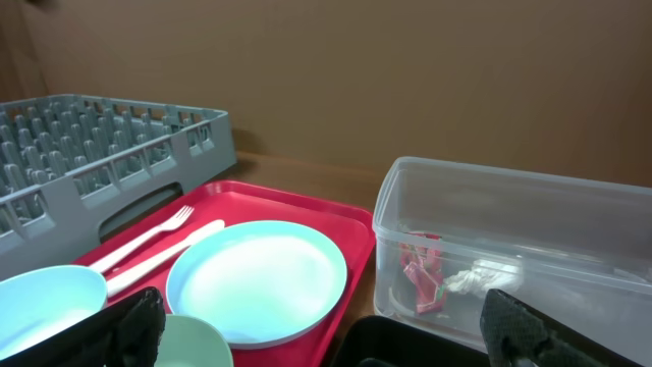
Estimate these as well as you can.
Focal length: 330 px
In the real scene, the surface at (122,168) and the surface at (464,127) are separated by 20.4 inches, point to point.
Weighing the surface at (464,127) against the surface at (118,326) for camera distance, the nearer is the surface at (118,326).
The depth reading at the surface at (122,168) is 17.2 inches.
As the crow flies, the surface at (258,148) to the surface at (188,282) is 15.8 inches.
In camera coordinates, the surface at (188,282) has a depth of 13.7 inches.
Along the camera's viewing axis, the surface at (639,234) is 14.1 inches out.
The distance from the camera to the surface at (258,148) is 27.9 inches.
